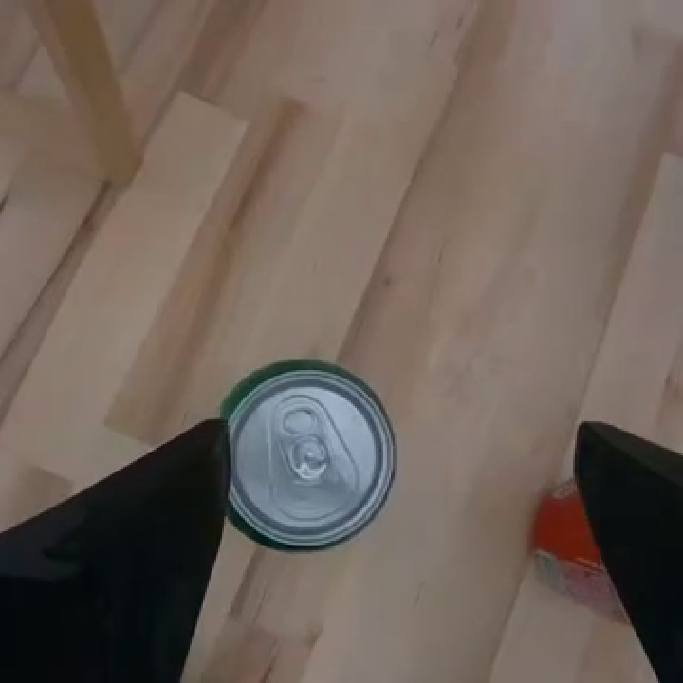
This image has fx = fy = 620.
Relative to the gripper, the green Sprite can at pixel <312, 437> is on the left.
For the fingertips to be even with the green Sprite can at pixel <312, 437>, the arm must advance 7.5cm.
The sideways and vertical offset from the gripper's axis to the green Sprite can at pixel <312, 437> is 2.6cm left and 3.7cm down.
